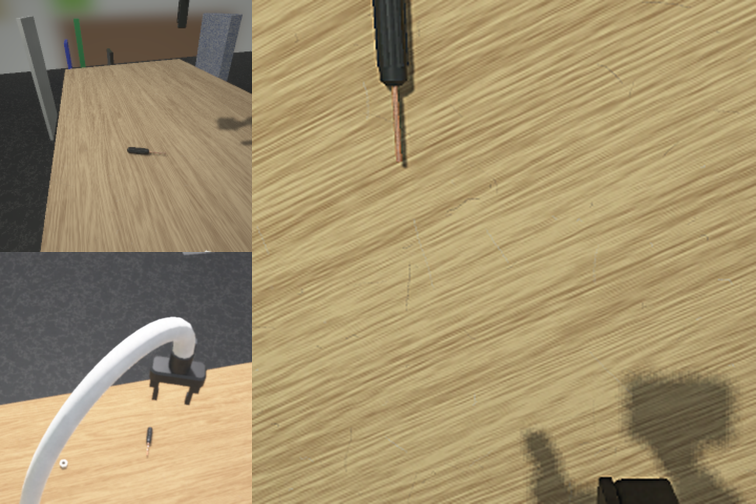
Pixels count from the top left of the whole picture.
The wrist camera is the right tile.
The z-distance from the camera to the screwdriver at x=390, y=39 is 34.8 cm.
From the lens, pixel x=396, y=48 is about 35.1 cm away.
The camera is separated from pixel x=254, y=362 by 42.0 cm.
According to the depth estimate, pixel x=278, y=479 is 45.3 cm from the camera.
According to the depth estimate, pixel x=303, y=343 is 41.9 cm from the camera.
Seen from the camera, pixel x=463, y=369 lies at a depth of 43.6 cm.
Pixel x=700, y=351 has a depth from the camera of 44.6 cm.
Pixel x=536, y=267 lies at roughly 41.5 cm from the camera.
